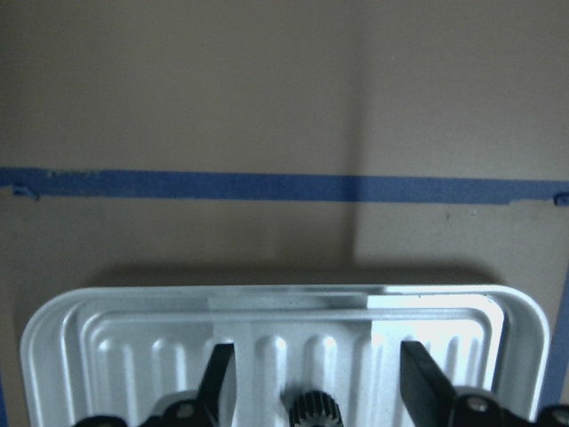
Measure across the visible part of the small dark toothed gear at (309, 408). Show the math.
True size ≈ 2.0 cm
Endpoints: (291, 408), (339, 408)
Apparent size = 339 - 291 = 48 px
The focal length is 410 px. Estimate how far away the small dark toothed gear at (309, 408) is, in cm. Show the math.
Distance from the camera = focal length * true size / apparent size = 410 * 2.0 / 48 = 17.1 cm
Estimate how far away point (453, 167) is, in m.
0.15
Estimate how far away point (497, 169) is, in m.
0.15
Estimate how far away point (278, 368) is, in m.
0.17
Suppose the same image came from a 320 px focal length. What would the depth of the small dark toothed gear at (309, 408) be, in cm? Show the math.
Distance from the camera = focal length * true size / apparent size = 320 * 2.0 / 48 = 13.3 cm
